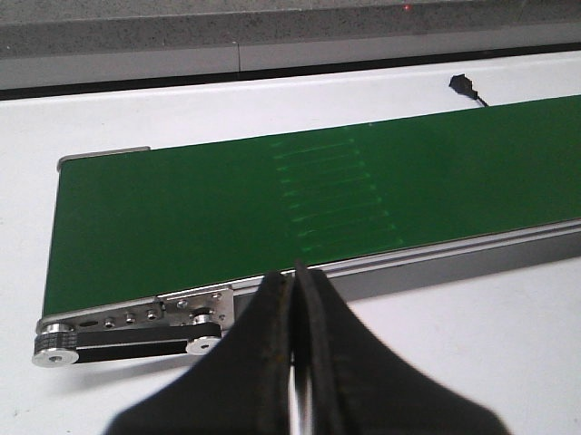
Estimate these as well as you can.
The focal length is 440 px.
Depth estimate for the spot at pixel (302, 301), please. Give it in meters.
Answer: 0.105 m
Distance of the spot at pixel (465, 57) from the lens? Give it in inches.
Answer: 25.5 in
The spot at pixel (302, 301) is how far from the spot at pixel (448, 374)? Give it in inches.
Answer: 12.0 in
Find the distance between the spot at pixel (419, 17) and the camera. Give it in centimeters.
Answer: 57.2 cm
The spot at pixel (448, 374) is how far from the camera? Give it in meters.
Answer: 0.357 m
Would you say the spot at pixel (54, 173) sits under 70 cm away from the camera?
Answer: yes
